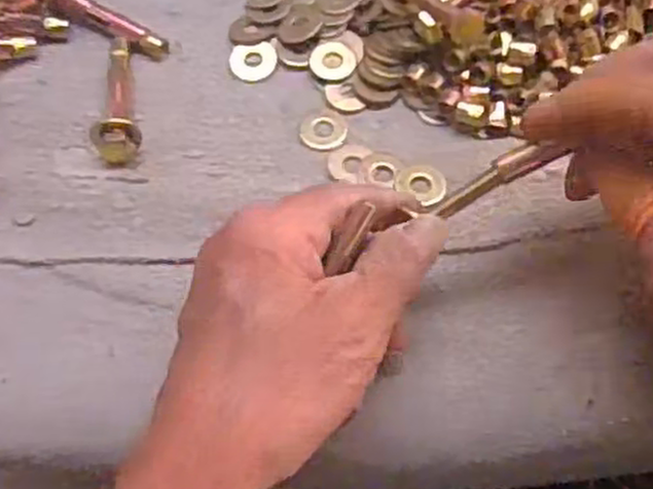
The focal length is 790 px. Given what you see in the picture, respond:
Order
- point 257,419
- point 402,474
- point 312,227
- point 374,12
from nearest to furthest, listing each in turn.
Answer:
1. point 257,419
2. point 312,227
3. point 402,474
4. point 374,12

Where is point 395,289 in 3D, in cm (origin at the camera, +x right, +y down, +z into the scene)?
(2.2, 1.4, 24.7)

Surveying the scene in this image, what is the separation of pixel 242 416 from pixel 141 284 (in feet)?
0.35

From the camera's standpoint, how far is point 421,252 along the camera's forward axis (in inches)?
10.11

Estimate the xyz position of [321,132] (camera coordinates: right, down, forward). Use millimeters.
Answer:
(-2, -48, 338)

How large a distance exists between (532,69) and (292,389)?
0.597 ft

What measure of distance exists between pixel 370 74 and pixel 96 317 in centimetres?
15.6

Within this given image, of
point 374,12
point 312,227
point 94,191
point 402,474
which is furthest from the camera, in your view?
point 374,12

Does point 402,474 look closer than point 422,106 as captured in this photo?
Yes

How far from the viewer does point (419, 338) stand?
0.29 meters

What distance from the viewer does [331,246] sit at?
0.25 metres

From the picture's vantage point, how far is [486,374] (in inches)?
11.34

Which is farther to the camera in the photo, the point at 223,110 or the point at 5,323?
the point at 223,110

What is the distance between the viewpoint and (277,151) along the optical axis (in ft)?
1.10

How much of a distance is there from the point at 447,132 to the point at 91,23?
0.17m

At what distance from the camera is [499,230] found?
31.2 centimetres

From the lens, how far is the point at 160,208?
0.32 meters

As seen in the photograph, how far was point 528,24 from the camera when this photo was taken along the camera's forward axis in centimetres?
33.1

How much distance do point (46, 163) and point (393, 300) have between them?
17.2 centimetres

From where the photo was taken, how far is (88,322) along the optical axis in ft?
0.97

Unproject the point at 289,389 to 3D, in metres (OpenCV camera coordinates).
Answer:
(-0.010, 0.041, 0.221)

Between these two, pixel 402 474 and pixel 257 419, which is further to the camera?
pixel 402 474

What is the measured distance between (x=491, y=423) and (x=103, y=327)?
0.15m
